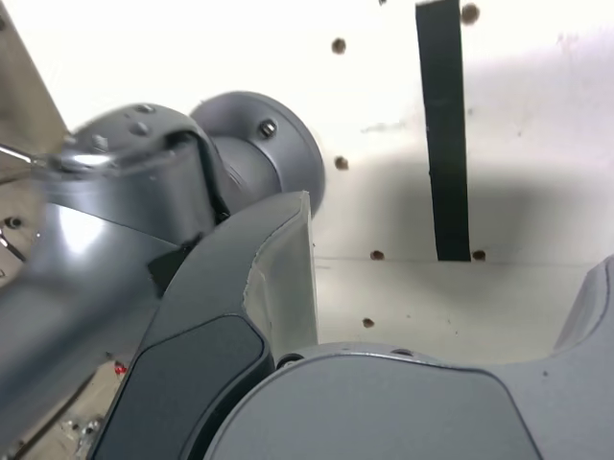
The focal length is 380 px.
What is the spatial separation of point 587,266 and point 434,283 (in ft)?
0.284

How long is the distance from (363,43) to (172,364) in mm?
184

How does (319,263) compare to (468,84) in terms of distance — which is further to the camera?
(319,263)

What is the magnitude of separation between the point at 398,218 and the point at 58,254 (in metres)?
0.183

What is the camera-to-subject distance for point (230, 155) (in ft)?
0.684

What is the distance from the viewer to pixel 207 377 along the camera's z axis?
0.209 ft

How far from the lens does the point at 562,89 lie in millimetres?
174

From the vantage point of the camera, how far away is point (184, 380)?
6.4 centimetres

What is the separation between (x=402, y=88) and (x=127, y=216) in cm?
15.0

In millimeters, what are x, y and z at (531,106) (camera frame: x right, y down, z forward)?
(112, -61, 182)

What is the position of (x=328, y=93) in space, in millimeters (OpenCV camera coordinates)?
(14, -78, 213)

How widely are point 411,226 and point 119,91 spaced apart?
224 millimetres

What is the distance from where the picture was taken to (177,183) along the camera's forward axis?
14.6 cm

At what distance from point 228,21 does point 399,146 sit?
121mm

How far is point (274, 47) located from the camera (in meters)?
0.211

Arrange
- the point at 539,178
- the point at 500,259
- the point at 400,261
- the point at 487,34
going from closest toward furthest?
the point at 487,34
the point at 539,178
the point at 500,259
the point at 400,261

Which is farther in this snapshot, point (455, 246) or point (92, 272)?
point (455, 246)

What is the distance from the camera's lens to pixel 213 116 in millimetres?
227

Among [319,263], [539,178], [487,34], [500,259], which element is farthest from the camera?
[319,263]

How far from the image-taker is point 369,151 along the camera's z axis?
0.223 meters

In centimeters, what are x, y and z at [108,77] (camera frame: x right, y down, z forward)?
(-13.8, -10.9, 26.2)

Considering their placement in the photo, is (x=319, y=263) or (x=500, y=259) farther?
(x=319, y=263)

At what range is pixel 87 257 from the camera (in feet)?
0.460
